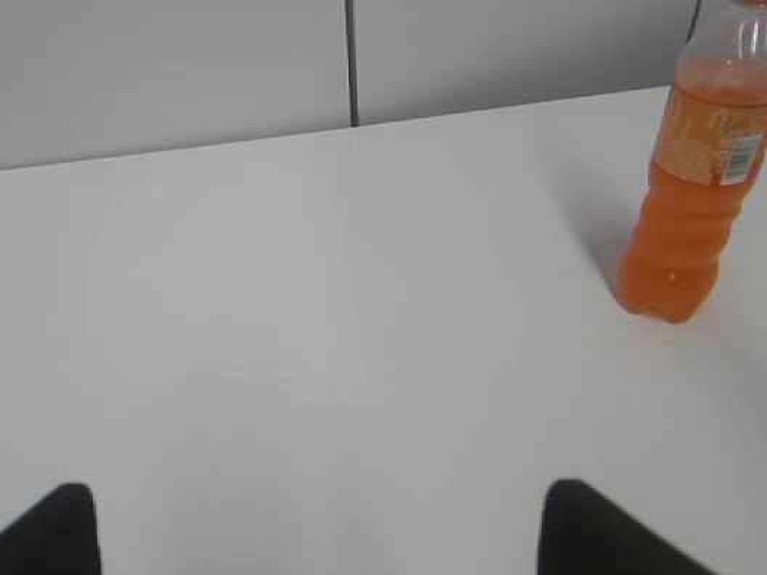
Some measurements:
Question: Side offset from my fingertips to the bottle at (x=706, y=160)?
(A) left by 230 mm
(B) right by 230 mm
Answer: (B)

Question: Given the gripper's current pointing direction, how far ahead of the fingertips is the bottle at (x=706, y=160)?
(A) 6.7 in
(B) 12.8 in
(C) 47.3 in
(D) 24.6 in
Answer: (B)

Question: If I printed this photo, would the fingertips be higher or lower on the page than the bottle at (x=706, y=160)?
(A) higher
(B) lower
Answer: (B)

